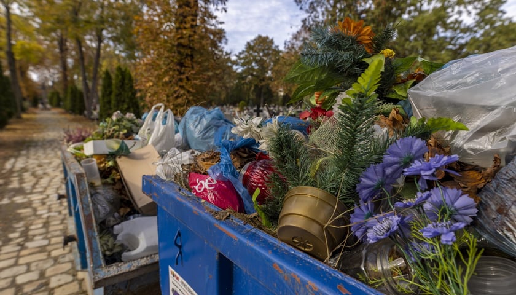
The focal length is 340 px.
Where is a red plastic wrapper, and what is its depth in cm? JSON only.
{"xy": [215, 192], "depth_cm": 113.9}
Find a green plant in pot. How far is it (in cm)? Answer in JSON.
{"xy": [325, 172], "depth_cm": 86.2}
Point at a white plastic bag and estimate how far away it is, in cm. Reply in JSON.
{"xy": [164, 132], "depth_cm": 230.3}
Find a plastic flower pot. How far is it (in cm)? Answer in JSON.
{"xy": [312, 221], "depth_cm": 78.3}
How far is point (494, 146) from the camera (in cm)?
81.8
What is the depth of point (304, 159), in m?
0.93
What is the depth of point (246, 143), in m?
1.23
